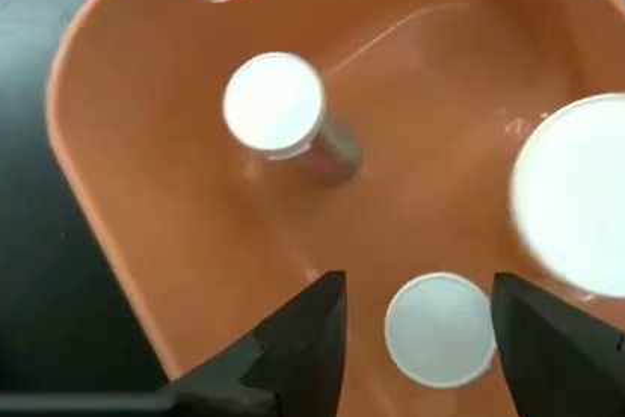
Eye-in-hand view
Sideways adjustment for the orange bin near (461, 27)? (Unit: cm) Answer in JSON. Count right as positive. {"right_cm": 2}
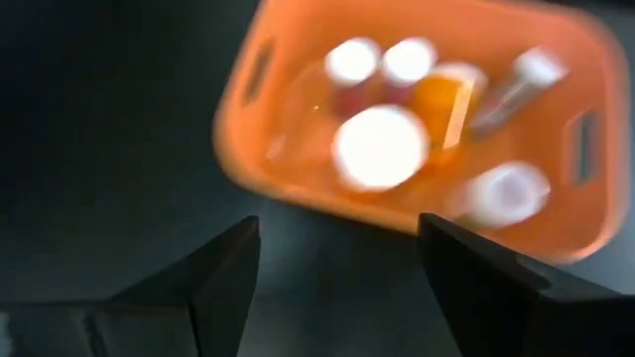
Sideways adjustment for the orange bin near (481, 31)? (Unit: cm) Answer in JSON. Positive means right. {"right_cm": 9}
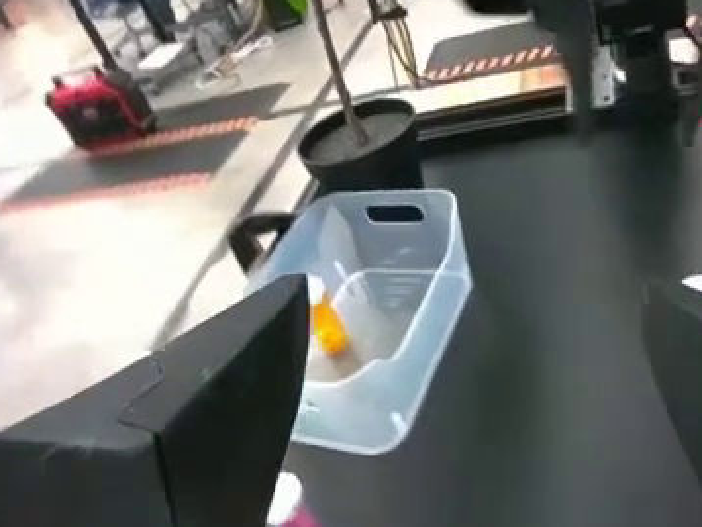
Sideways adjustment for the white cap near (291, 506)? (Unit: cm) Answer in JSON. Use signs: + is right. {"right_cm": -8}
